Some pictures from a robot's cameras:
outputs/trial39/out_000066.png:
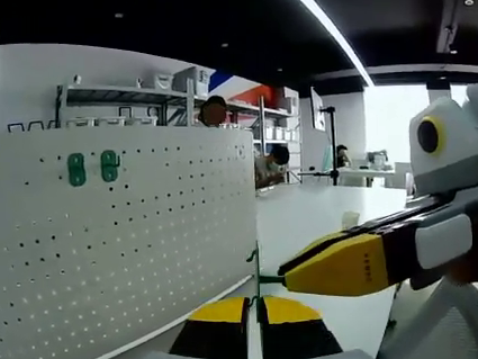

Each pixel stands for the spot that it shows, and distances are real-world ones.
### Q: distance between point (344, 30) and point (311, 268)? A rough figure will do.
about 381 centimeters

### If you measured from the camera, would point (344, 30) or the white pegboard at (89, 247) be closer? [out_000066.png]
the white pegboard at (89, 247)

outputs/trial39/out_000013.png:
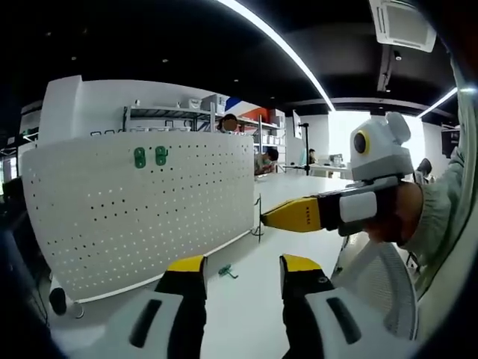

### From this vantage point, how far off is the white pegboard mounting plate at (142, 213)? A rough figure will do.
about 30 centimeters

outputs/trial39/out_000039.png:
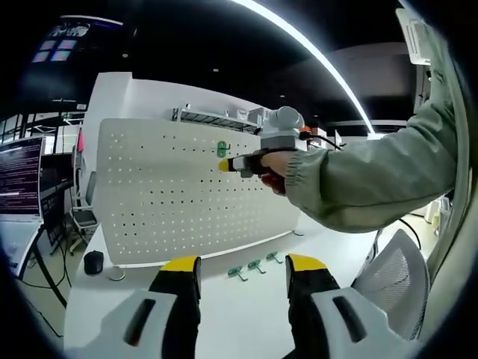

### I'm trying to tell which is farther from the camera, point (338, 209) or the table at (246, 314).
the table at (246, 314)

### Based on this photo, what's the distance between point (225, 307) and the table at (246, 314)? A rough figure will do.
about 4 centimeters

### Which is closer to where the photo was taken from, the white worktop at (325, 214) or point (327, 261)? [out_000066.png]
point (327, 261)

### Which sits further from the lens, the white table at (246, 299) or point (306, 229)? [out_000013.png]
the white table at (246, 299)

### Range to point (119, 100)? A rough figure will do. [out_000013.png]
about 179 centimeters

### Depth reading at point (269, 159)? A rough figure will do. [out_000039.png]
about 25 centimeters

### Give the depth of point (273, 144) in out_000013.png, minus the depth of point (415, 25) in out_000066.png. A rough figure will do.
246 centimeters

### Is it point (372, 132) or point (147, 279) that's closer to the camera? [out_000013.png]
point (372, 132)

